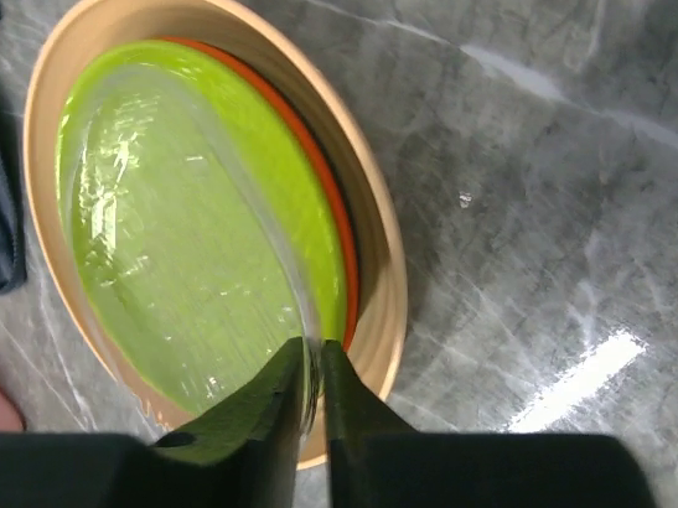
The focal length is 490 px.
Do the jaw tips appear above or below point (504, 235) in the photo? Below.
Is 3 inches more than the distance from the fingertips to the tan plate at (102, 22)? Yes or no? no
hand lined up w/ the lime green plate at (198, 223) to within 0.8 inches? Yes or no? no
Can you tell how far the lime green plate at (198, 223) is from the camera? About 6.4 inches.
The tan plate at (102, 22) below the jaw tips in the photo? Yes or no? No.
